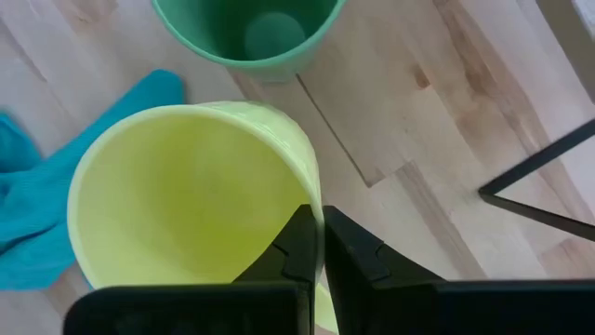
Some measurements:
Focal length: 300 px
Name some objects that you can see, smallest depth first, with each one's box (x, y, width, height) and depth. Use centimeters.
- blue cloth: [0, 70, 184, 219]; 21.1 cm
- green cup: [152, 0, 194, 82]; 24.4 cm
- black metal stand: [479, 120, 116, 121]; 24.8 cm

